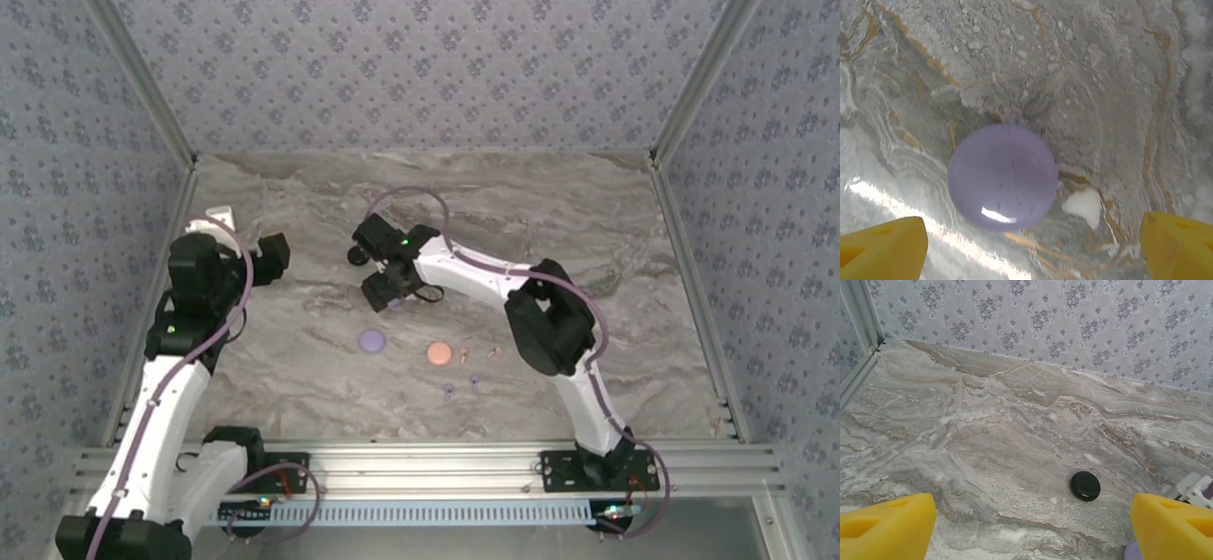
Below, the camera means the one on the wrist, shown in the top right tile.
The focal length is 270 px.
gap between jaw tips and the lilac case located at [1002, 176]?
2.8 cm

